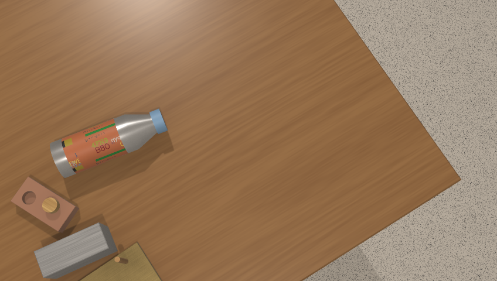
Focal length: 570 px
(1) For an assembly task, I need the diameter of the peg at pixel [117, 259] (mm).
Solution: around 6mm
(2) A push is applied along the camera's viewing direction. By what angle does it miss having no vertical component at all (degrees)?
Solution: around 75°
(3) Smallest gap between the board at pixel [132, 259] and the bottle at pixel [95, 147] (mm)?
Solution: around 108mm
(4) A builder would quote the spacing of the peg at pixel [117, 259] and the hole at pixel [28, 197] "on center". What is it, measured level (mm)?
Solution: around 144mm
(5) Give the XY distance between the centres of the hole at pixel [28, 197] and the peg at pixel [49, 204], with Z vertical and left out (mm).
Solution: around 32mm
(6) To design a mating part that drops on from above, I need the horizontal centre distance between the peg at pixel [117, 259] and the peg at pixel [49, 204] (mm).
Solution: around 113mm
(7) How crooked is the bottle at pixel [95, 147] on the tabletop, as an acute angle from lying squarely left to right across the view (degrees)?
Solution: around 23°
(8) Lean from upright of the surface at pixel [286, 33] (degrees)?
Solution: around 90°
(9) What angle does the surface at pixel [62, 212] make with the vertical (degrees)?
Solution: around 90°
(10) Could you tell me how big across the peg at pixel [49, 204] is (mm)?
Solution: around 18mm
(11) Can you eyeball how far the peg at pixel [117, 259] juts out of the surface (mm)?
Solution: around 48mm
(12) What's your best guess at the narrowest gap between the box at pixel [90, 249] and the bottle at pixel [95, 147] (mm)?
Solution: around 74mm
